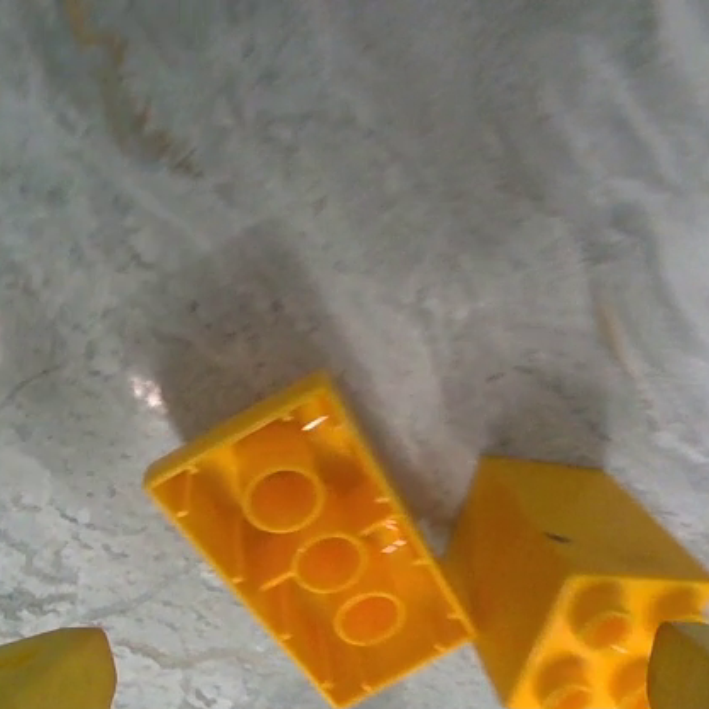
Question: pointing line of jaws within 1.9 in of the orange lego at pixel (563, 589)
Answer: yes

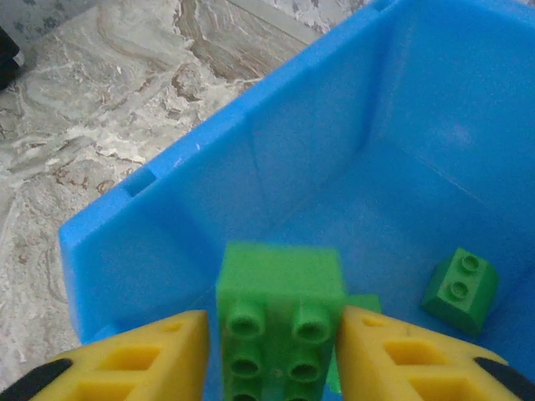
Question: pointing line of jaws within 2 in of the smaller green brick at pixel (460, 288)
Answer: no

